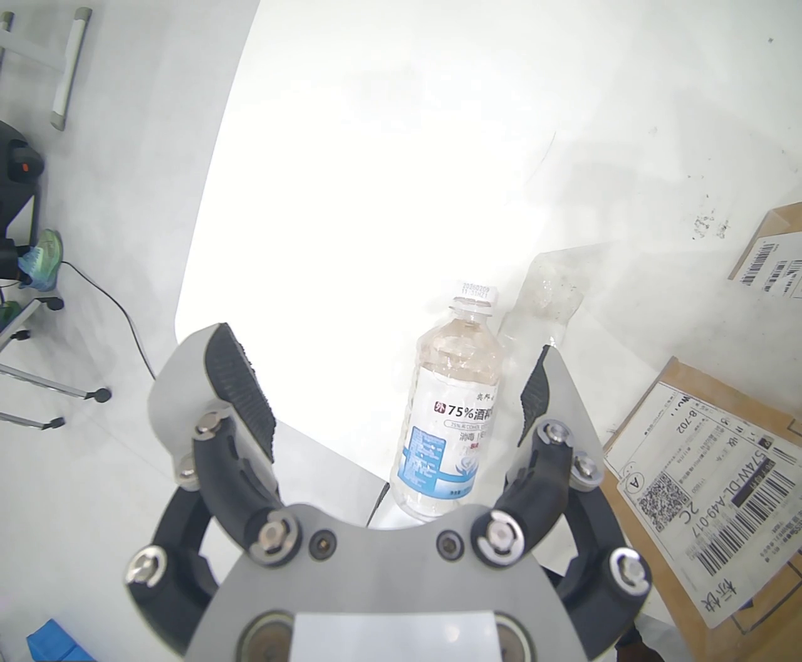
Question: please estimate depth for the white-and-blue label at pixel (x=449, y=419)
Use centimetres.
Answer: 20.3 cm

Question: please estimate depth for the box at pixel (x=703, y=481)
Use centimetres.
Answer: 14.6 cm

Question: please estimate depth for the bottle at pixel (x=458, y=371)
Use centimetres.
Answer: 19.9 cm

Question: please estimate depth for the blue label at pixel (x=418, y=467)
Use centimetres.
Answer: 21.4 cm

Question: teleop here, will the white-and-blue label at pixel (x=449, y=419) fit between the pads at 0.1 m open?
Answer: yes

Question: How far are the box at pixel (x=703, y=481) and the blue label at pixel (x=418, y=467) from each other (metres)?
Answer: 0.164 m

